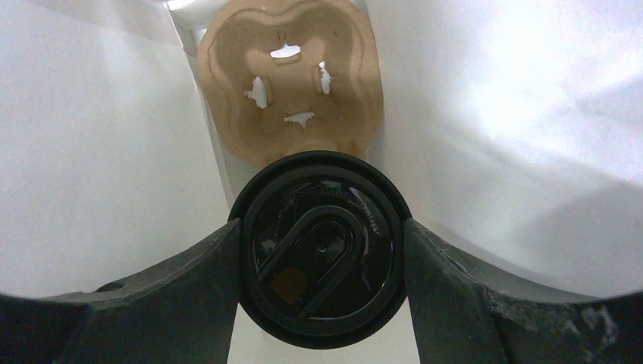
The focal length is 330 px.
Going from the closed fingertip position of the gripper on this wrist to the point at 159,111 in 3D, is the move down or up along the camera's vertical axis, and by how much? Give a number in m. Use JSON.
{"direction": "up", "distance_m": 0.068}

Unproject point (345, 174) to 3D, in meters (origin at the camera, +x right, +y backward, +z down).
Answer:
(0.009, -0.139, -0.005)

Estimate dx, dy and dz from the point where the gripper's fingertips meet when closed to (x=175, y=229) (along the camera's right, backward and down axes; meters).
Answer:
(-0.110, -0.092, 0.014)

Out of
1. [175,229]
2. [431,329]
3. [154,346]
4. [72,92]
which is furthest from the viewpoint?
[175,229]

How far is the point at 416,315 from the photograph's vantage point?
123mm

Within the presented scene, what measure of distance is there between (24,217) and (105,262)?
0.184ft

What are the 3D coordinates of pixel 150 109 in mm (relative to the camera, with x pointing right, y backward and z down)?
(-116, -217, -51)

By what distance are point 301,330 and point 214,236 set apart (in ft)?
0.183

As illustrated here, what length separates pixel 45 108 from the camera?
201 mm

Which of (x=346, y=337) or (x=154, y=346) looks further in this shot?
(x=346, y=337)

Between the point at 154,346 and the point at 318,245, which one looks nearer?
the point at 154,346

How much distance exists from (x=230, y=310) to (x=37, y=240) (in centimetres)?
18.5

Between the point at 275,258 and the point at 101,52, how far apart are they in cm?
17.7

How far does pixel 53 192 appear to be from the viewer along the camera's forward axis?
21.5 centimetres

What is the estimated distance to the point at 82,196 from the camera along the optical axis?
0.221 metres

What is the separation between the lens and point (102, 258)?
9.21 inches

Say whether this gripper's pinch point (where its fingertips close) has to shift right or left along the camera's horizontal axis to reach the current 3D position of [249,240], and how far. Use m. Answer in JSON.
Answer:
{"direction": "left", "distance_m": 0.030}

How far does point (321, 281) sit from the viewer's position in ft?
0.461

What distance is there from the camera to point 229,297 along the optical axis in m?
0.121

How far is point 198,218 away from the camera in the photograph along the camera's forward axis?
24.2 cm

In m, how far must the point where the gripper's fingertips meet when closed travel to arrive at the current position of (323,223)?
0.009

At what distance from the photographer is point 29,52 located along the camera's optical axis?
0.191 meters

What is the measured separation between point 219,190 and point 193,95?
68 mm

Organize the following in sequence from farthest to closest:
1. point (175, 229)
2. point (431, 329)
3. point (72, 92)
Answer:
point (175, 229) → point (72, 92) → point (431, 329)

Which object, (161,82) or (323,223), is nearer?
(323,223)

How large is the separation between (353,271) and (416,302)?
0.031 m

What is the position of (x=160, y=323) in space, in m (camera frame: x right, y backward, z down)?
(-0.036, -0.072, 0.030)
